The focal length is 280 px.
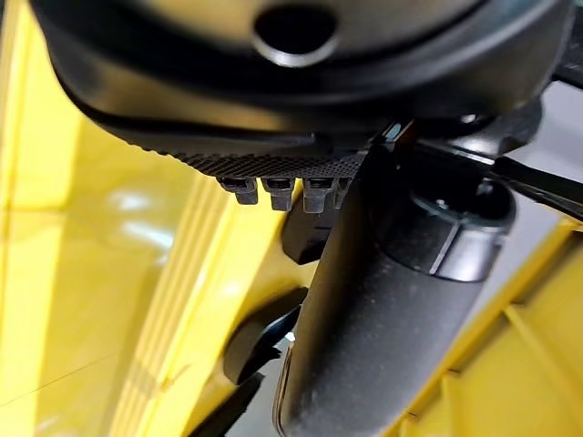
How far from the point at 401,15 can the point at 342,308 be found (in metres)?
0.068

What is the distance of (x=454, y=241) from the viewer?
63 mm

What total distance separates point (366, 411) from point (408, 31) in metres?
0.097

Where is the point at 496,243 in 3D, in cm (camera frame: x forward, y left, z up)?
(6.6, -4.6, -0.3)

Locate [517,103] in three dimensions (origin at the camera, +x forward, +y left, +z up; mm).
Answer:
(54, -42, 25)

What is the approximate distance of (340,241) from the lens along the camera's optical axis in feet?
0.261

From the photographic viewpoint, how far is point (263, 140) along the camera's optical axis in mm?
62

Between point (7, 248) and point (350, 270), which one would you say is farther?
point (7, 248)

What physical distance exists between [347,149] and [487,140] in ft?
0.101

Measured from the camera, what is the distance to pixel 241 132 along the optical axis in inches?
2.38

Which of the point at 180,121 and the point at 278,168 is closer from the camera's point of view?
the point at 180,121

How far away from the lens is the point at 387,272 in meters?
0.070

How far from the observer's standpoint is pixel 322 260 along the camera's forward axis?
8.9 centimetres

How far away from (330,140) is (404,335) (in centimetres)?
5.3

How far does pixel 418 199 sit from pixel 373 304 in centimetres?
3.1

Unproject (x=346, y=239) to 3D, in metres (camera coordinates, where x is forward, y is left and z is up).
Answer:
(0.076, -0.012, -0.003)

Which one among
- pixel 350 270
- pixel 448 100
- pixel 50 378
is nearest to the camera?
pixel 448 100

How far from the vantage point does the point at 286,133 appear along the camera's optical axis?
60 mm

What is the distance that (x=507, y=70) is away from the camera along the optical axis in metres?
0.049

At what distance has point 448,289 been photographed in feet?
0.222

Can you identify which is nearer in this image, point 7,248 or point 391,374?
point 391,374

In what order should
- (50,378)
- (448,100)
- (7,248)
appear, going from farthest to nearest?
(50,378) > (7,248) > (448,100)

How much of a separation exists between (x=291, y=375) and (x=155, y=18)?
0.102 meters
